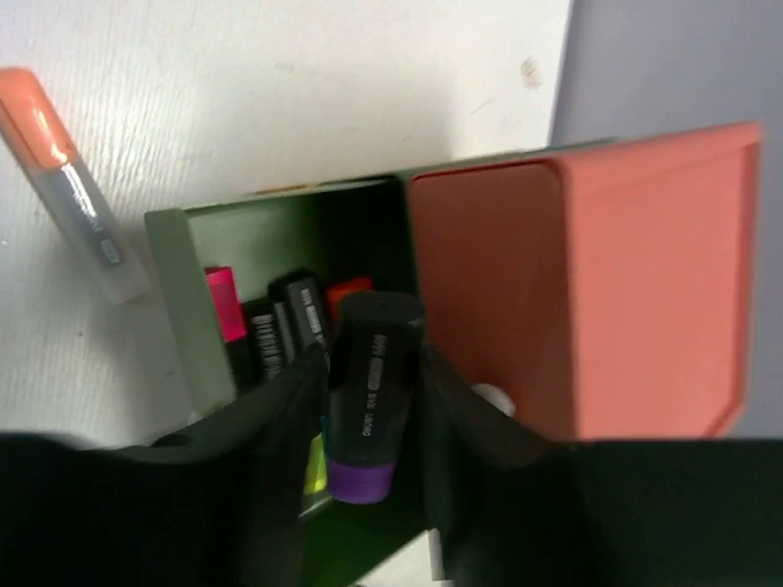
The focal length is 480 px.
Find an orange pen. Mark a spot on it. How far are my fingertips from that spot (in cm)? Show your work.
Where the fingertips would meet: pixel (371, 354), depth ≈ 14.9 cm
Orange pen: pixel (33, 131), depth ≈ 22.0 cm
Forward = object depth - fingertip depth = 22.0 - 14.9 = 7.1 cm
Right of the fingertips ≈ -16.0 cm
Down from the fingertips ≈ -9.5 cm
Total distance = sqrt(forward^2 + right^2 + down^2) = sqrt(7.1^2 + (-16.0)^2 + (-9.5)^2) = 19.9 cm
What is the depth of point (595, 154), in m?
0.154
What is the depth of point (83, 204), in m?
0.239
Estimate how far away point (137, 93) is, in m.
0.259
